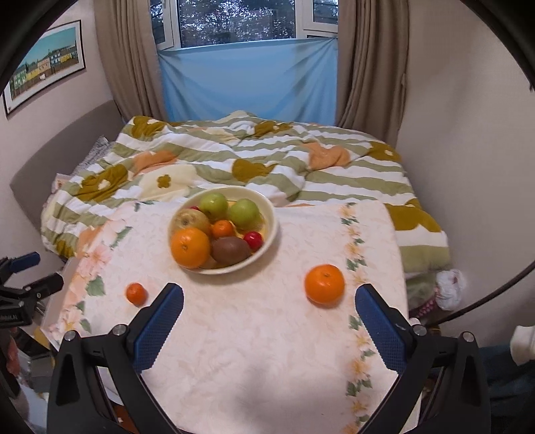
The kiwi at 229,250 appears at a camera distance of 28.8 centimetres.
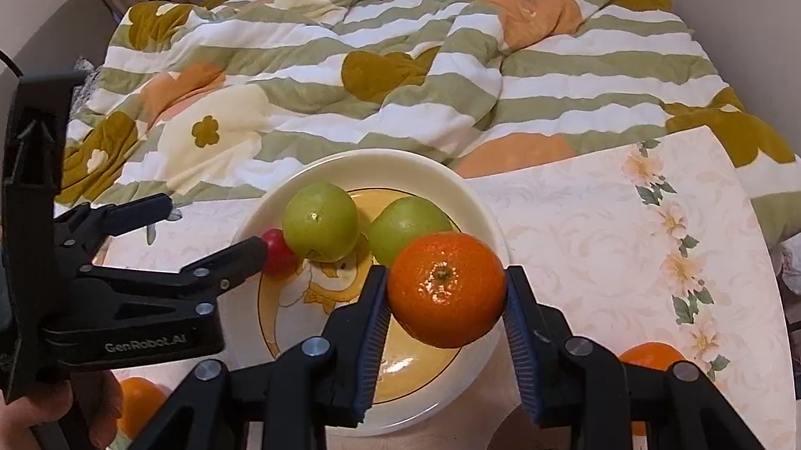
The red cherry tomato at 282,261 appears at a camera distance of 24.4 centimetres.
